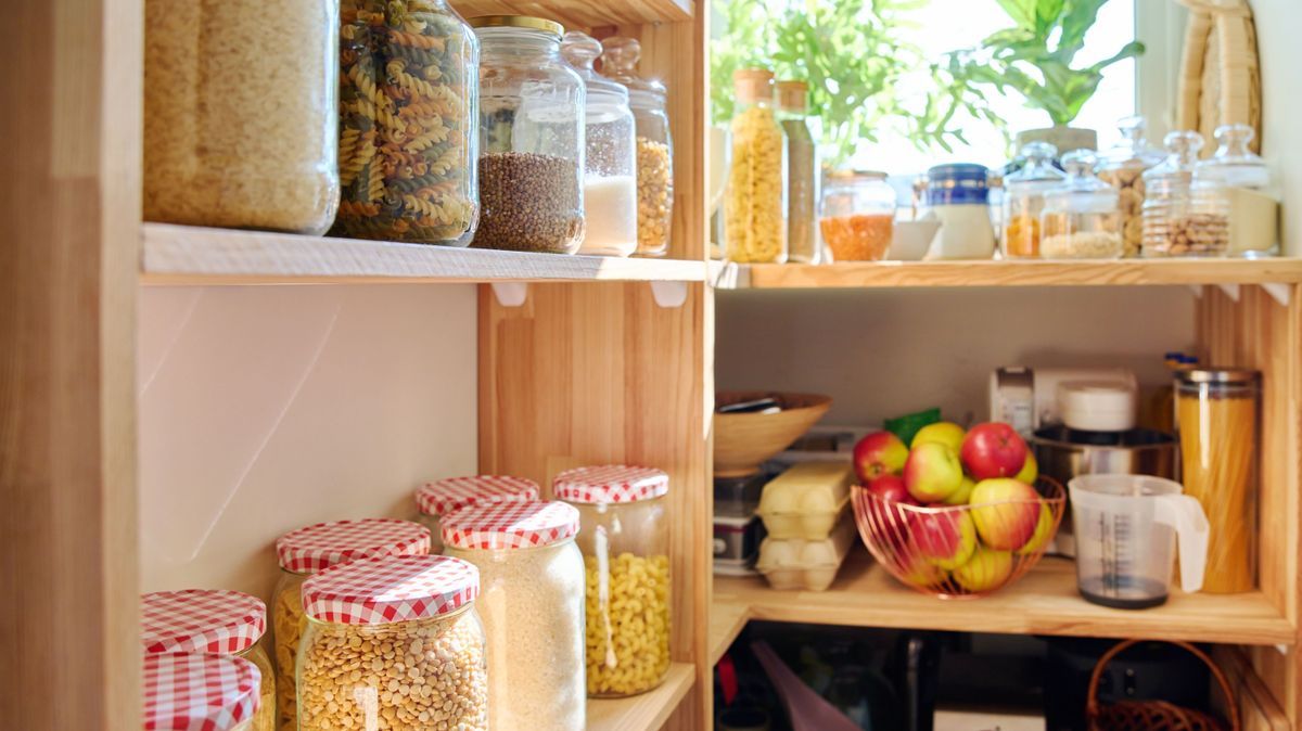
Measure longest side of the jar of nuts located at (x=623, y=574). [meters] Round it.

0.2

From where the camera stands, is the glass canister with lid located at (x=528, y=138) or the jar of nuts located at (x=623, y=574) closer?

glass canister with lid

